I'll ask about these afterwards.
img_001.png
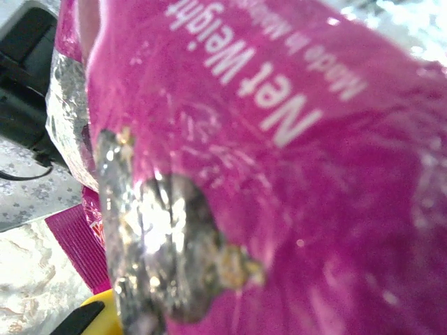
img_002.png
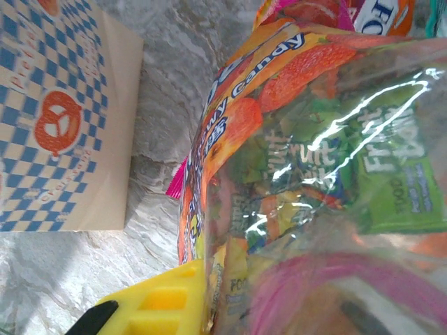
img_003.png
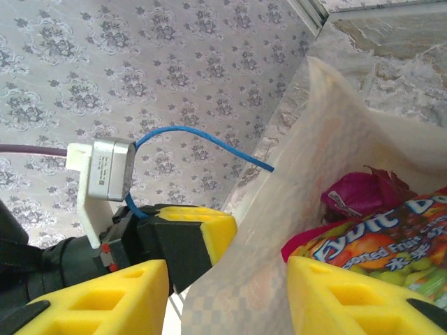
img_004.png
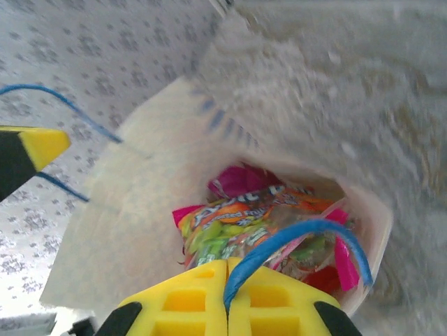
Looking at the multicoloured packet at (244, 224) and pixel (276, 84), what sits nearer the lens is the multicoloured packet at (244, 224).
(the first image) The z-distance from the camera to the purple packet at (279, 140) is 5.5 cm.
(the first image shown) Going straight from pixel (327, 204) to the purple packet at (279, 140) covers 1.5 cm.
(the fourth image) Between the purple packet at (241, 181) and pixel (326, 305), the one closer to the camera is pixel (326, 305).
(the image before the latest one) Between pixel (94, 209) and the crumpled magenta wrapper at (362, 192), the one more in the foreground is pixel (94, 209).
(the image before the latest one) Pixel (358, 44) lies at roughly 52.4 cm from the camera.
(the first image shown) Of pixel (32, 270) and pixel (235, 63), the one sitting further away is pixel (32, 270).
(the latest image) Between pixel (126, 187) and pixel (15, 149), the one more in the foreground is pixel (15, 149).
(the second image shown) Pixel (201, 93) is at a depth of 35.7 cm.
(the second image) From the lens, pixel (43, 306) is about 40.4 cm away.
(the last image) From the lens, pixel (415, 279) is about 33.4 cm away.
